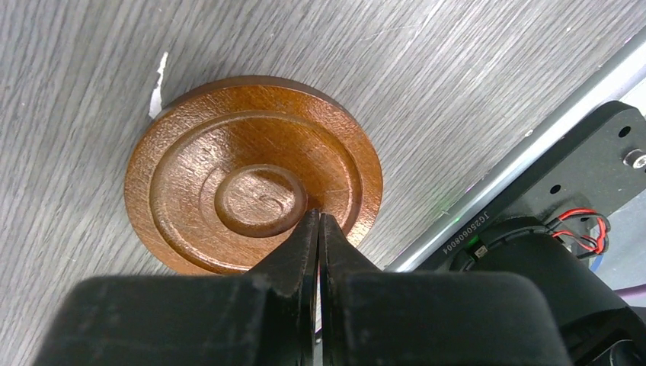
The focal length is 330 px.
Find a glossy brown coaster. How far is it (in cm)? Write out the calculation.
Location: (254, 152)
Edge pixels: (125, 201), (370, 142)
Apparent span = √((370 − 125)² + (201 − 142)²) = 252 px
True span ≈ 10.4 cm
Distance = focal length × true span / apparent span = 330 × 10.4 / 252 = 13.6 cm
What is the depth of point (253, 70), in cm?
12.3
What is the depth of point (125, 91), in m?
0.119
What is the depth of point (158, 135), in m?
0.122
